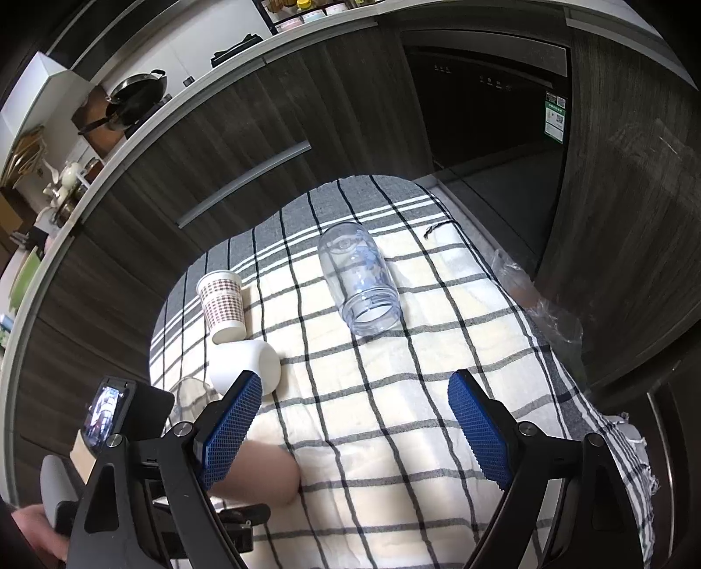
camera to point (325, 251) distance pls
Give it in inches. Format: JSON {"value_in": 11.8}
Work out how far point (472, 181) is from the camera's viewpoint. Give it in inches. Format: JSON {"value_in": 28.0}
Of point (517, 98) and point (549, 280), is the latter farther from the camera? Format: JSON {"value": true}
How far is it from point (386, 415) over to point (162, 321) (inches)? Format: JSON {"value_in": 19.4}
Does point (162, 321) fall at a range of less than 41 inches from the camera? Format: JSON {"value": true}
